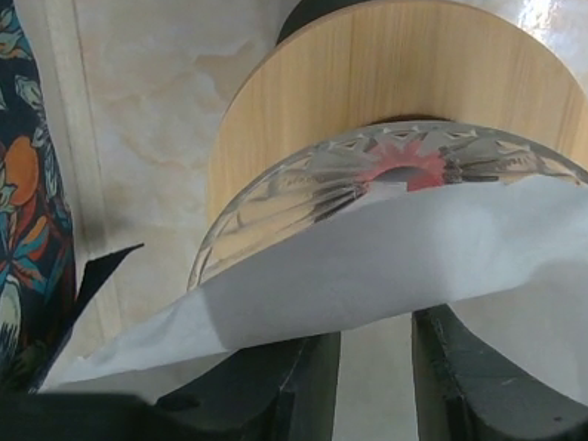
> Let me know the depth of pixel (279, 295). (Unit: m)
Its depth is about 0.099 m.
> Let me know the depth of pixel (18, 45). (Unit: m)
It's 0.265 m away.
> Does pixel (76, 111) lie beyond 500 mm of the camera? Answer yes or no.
no
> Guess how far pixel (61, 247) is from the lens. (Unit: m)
0.292 m, roughly.
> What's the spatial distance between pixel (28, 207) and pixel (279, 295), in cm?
About 19.1 cm, straight-line.
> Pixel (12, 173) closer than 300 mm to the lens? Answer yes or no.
yes
